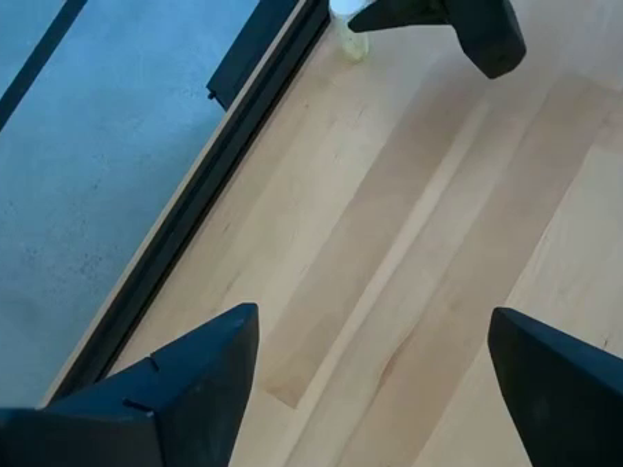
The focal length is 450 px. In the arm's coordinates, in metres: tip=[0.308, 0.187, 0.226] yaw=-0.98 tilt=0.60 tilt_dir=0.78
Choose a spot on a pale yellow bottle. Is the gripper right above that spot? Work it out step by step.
Pale yellow bottle: pixel (356, 39)
Where the gripper would land: (391, 350)
Offset right in the picture ≈ -0.019 m
Offset up in the picture ≈ 0.245 m
Picture right, in the arm's axes = (cos(yaw), sin(yaw)) = (cos(-0.98), sin(-0.98)) = (0.557, -0.830)
Picture up, in the arm's axes = (-sin(yaw), cos(yaw)) = (0.830, 0.557)
Move = offset right × picture right + offset up × picture up = -0.019 × (0.557, -0.830) + 0.245 × (0.830, 0.557) = (0.193, 0.152) m
Target = tip + move = (0.308, 0.187) + (0.193, 0.152) = (0.501, 0.339) m
Length of the move = √(0.193² + 0.152²) = 0.246 m
Lined up (within 0.02 m)? 0.246 ≥ 0.02, so no
